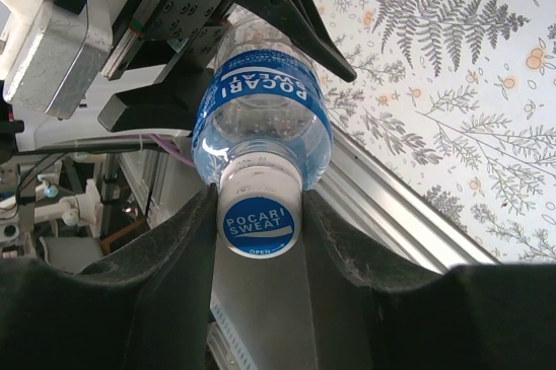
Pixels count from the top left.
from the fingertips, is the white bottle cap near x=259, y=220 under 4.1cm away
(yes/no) yes
